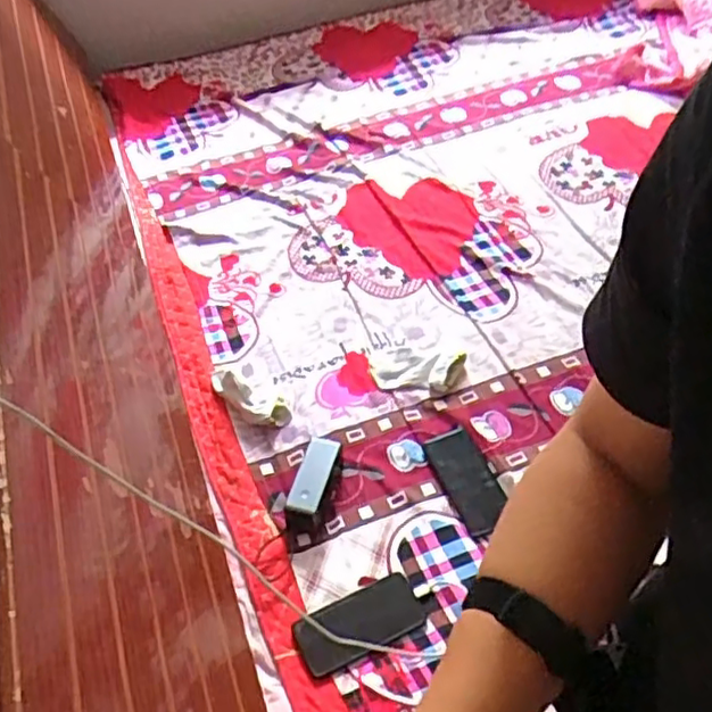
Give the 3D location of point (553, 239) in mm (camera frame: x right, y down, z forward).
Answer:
(381, -225, 1407)

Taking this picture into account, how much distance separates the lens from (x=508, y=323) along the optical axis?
1262 millimetres

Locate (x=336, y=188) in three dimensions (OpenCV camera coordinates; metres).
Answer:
(-0.043, -0.356, 1.529)

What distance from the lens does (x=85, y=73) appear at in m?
1.540

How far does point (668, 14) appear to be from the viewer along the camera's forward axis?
1950mm

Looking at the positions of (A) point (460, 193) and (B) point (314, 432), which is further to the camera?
(A) point (460, 193)

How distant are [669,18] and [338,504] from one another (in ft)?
5.440

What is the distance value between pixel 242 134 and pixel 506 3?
3.228ft

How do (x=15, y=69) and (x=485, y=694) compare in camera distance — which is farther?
(x=15, y=69)

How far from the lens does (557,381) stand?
3.846ft

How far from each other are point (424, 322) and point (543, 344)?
204 millimetres

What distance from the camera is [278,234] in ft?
4.709

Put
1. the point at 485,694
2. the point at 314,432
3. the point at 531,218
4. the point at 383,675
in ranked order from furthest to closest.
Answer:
the point at 531,218
the point at 314,432
the point at 383,675
the point at 485,694

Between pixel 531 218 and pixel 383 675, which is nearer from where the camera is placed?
pixel 383 675

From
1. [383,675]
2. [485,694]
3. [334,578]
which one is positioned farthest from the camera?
[334,578]

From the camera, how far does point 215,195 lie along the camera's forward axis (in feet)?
4.941

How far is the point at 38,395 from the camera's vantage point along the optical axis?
82.8 centimetres

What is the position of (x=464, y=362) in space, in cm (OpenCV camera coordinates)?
(17.9, 1.0, 119.4)

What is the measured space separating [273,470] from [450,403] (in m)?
0.301

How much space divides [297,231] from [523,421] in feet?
1.971

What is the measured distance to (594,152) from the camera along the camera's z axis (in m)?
1.582

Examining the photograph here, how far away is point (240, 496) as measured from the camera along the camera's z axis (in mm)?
1045

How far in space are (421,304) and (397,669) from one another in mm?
644
